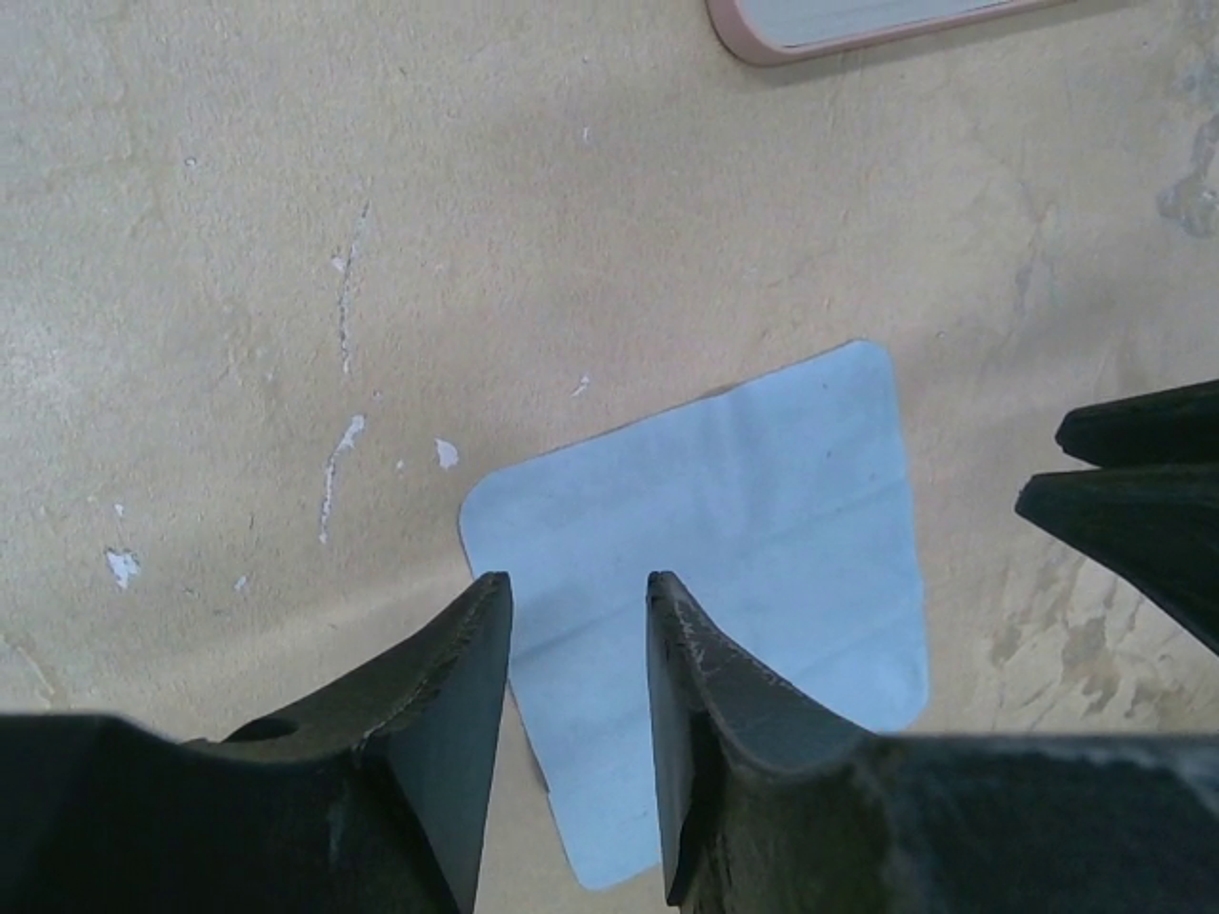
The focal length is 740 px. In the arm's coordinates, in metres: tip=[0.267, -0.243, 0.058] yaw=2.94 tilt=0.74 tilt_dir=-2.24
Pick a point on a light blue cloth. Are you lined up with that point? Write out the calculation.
Light blue cloth: pixel (764, 490)
Going straight down, the gripper lands at: (519, 531)
Gap right in the picture ≈ 0.073 m
Gap up in the picture ≈ 0.005 m
Picture right, in the arm's axes = (cos(yaw), sin(yaw)) = (cos(2.94), sin(2.94)) = (-0.980, 0.200)
Picture up, in the arm's axes = (-sin(yaw), cos(yaw)) = (-0.200, -0.980)
Move = gap right · picture right + gap up · picture up = 0.073 · (-0.980, 0.200) + 0.005 · (-0.200, -0.980) = (-0.073, 0.010) m
Goal = tip + move = (0.267, -0.243) + (-0.073, 0.010) = (0.194, -0.233) m
Distance to move = √((-0.073)² + 0.010²) = 0.074 m
Lined up (within 0.02 m)? 0.074 ≥ 0.02, so no
